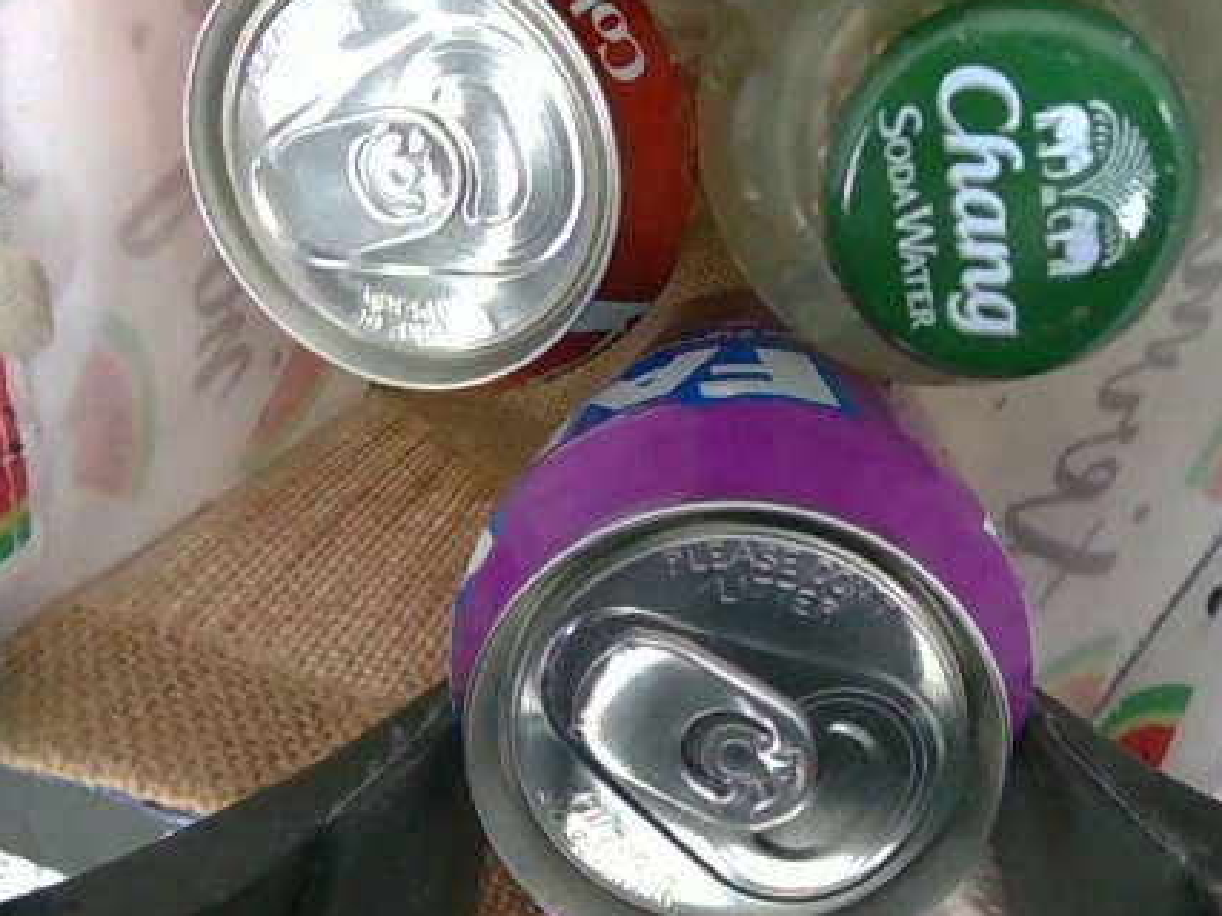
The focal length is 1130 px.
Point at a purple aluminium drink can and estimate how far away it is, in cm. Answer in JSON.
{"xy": [745, 665], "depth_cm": 10.7}
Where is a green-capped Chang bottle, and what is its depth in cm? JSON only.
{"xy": [965, 113], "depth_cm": 7.7}
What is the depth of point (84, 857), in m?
0.350
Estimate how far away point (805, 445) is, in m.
0.113
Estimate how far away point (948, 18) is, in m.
0.076
